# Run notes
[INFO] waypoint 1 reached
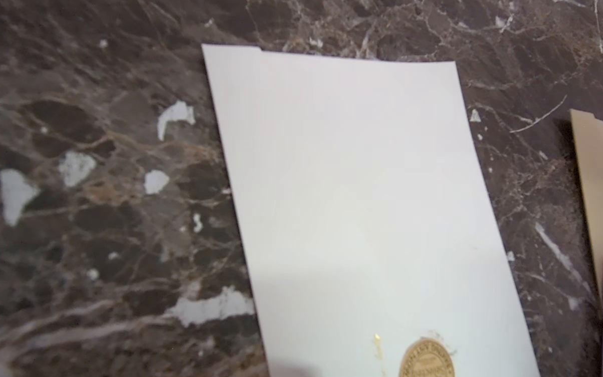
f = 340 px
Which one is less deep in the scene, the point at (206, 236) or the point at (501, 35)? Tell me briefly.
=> Pretty sure it's the point at (206, 236).
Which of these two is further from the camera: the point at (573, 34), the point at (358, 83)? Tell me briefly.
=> I'd go with the point at (573, 34).
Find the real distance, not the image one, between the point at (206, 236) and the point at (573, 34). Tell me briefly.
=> I get 0.252 meters.
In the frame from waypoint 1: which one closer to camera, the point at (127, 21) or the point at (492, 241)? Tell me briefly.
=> That would be the point at (127, 21).
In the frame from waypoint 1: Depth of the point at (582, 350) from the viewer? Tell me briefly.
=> Its depth is about 0.144 meters.
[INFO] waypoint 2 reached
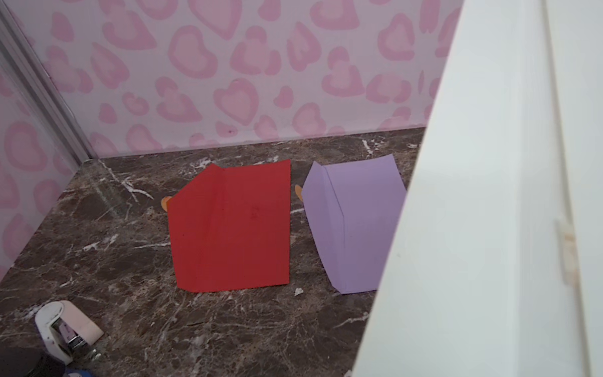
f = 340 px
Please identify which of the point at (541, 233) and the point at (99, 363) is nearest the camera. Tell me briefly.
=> Should be the point at (541, 233).
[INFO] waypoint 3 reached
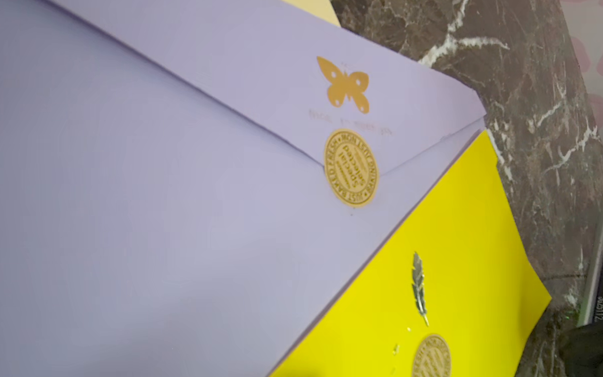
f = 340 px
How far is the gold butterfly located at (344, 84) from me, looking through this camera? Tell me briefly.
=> That's 0.123 meters.
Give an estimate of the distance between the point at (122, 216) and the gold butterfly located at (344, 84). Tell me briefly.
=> Straight line: 0.083 meters.
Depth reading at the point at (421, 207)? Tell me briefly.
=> I'd estimate 0.136 meters.
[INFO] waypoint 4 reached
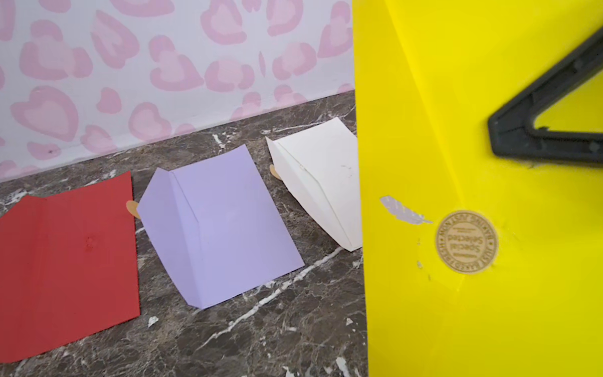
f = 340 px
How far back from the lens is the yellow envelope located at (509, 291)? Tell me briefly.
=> The camera is 0.127 meters from the yellow envelope located at (509, 291).
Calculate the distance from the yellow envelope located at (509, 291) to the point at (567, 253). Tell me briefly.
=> They're about 0.025 meters apart.
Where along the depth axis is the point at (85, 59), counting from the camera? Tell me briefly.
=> About 0.487 meters from the camera.
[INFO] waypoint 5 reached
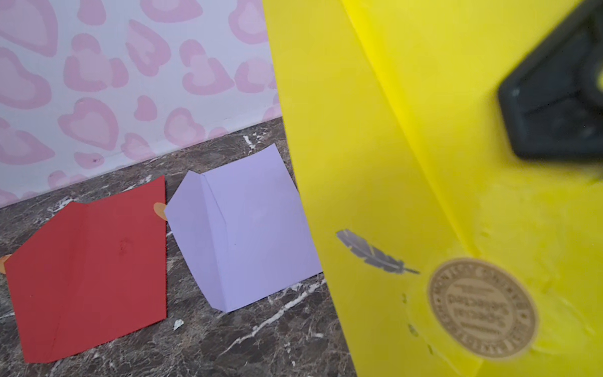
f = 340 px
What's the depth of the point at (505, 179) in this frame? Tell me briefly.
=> The depth is 0.067 meters.
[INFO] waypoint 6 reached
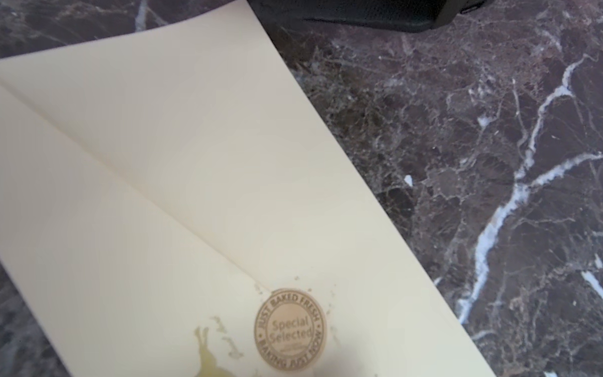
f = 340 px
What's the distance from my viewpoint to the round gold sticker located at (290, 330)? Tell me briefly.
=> I'd say 0.093 meters.
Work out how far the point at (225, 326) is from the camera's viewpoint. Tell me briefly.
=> Around 0.089 meters.
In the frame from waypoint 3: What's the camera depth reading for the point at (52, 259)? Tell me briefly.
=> 0.067 meters or so.
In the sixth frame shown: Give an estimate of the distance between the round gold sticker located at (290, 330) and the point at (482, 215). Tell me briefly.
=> Best guess: 0.095 meters.
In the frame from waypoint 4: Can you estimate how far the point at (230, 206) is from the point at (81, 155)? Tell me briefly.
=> Just about 0.287 meters.
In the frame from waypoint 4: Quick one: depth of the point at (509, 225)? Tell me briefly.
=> About 0.126 meters from the camera.
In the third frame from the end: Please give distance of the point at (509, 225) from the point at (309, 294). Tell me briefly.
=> ~0.235 meters
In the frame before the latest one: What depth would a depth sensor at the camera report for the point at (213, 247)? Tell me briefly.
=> 0.378 meters or so.
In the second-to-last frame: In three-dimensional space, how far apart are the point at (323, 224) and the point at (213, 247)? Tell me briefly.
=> The distance is about 0.303 meters.
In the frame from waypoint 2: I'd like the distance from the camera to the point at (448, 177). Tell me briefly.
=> About 0.092 meters.
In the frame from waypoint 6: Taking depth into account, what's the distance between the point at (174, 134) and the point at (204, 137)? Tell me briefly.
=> Best guess: 0.009 meters.
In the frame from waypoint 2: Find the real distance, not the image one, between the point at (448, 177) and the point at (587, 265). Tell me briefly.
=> My estimate is 0.045 meters.
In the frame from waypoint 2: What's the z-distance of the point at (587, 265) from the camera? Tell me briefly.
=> Maybe 0.085 meters.
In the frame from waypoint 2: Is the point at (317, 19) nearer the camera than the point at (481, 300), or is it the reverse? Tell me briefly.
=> The point at (481, 300).
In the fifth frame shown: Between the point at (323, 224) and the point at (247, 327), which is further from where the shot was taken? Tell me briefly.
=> The more distant is the point at (247, 327).
